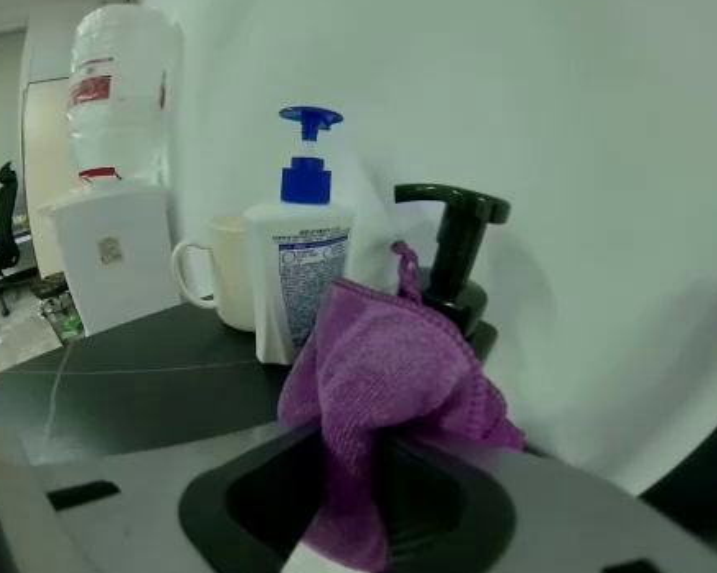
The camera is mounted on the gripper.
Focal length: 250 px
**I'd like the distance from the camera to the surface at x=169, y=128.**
45.2 cm or so.

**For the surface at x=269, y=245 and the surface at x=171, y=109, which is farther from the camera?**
The surface at x=171, y=109 is deeper.

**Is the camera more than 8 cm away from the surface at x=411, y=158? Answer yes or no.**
Yes.

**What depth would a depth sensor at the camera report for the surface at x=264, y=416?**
About 14.0 cm.

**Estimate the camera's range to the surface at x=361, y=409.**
Its depth is about 9.1 cm.

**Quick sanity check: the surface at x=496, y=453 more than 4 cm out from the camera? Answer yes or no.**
Yes.

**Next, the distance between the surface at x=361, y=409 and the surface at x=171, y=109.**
72.5 cm

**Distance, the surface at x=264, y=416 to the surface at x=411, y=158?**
Roughly 18.8 cm.

